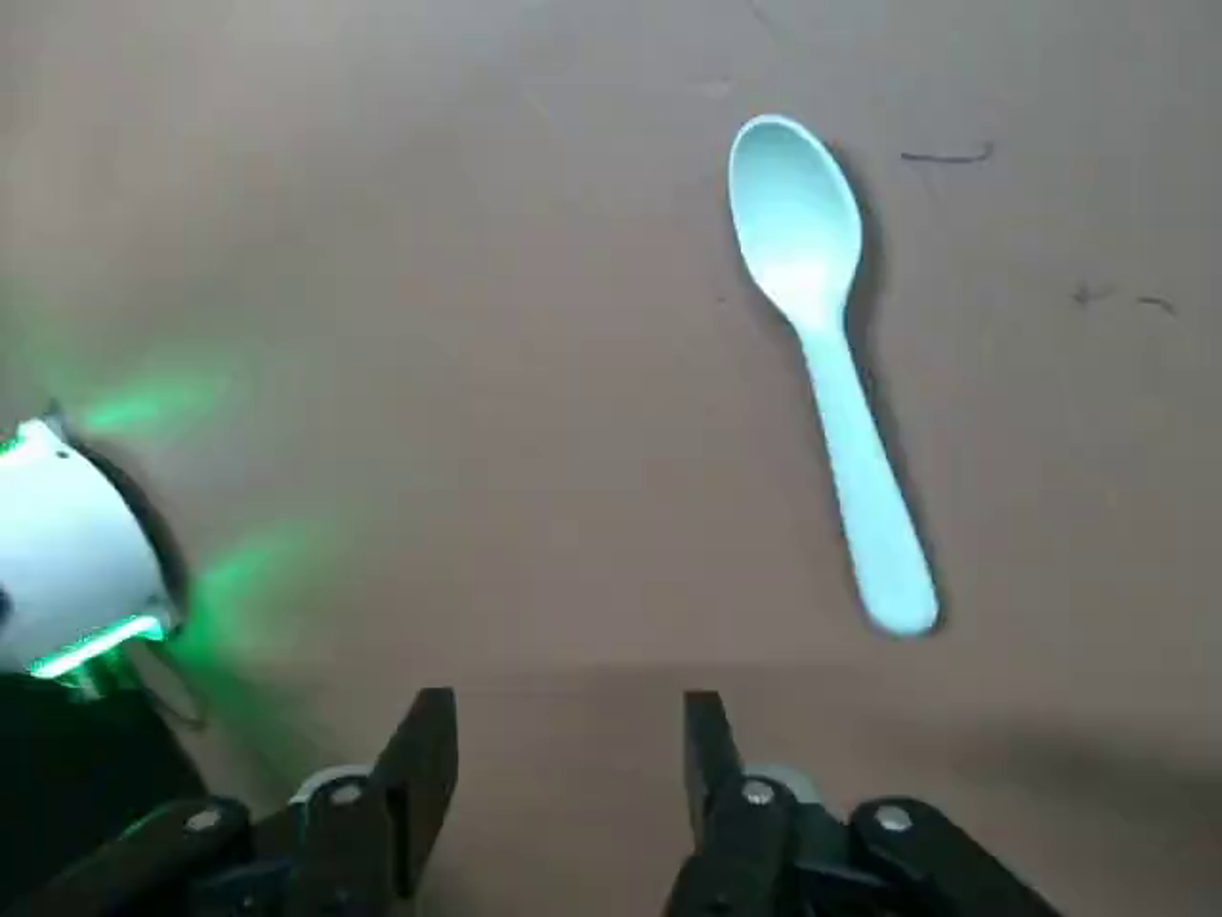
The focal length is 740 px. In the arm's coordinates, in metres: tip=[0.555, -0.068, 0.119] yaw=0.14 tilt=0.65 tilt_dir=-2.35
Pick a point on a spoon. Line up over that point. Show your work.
Spoon: pixel (835, 369)
Going straight down, the gripper lands at: (771, 480)
Gap right in the image ~ 0.017 m
Gap up in the image ~ 0.043 m
Image right, in the arm's axes = (cos(yaw), sin(yaw)) = (cos(0.14), sin(0.14)) = (0.990, 0.140)
Image up, in the arm's axes = (-sin(yaw), cos(yaw)) = (-0.140, 0.990)
Move = gap right * image right + gap up * image up = 0.017 * (0.990, 0.140) + 0.043 * (-0.140, 0.990) = (0.011, 0.045) m
Goal = tip + move = (0.555, -0.068) + (0.011, 0.045) = (0.566, -0.023) m
Length of the move = sqrt(0.011**2 + 0.045**2) = 0.046 m
Already lined up (within 0.02 m)? 0.046 >= 0.02, so no
